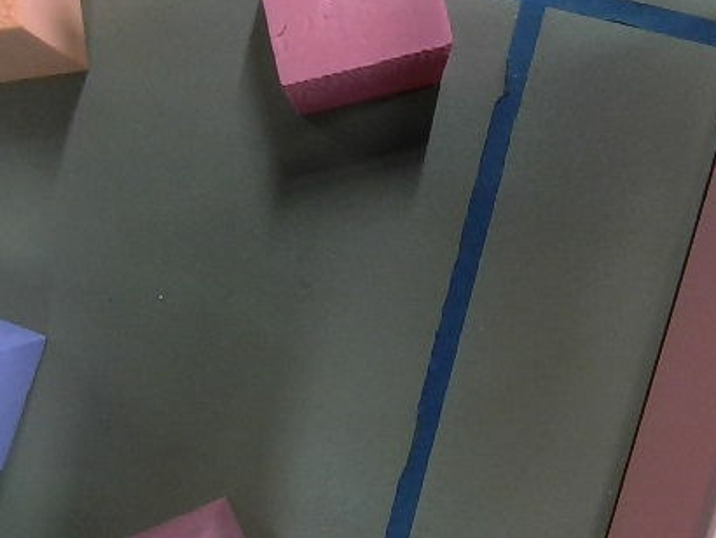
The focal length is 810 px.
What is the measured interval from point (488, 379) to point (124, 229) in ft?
0.530

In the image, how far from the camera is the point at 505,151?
12.90 inches

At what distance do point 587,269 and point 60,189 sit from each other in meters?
0.219

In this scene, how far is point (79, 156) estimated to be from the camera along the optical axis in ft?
1.095

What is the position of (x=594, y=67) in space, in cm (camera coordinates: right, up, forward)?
(9.5, 8.1, 32.6)

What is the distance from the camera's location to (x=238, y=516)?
334 millimetres

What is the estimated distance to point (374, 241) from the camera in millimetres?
330

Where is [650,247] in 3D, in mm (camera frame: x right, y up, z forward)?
(118, 9, 326)

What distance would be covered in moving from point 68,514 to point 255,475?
0.080 meters

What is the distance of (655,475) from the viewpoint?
11.45 inches

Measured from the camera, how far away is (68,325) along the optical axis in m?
0.336

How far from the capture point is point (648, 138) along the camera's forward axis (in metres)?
0.325

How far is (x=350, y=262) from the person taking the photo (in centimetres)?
33.1

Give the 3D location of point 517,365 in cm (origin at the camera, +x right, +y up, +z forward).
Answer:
(6.5, -4.0, 32.9)

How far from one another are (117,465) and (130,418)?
2.1cm

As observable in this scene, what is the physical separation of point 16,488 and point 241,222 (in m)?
0.147

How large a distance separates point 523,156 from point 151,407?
185mm

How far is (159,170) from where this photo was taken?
33.3 centimetres
